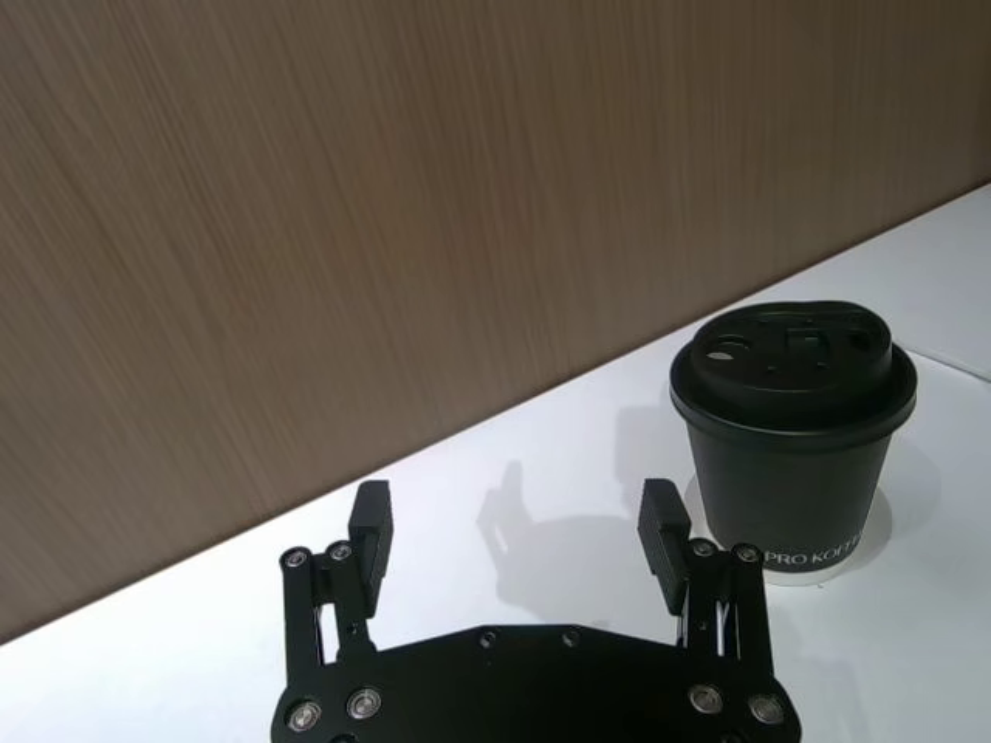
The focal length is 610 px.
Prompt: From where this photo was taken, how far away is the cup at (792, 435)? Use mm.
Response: Roughly 204 millimeters.

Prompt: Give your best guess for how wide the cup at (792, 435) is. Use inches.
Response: The cup at (792, 435): about 3.2 inches.

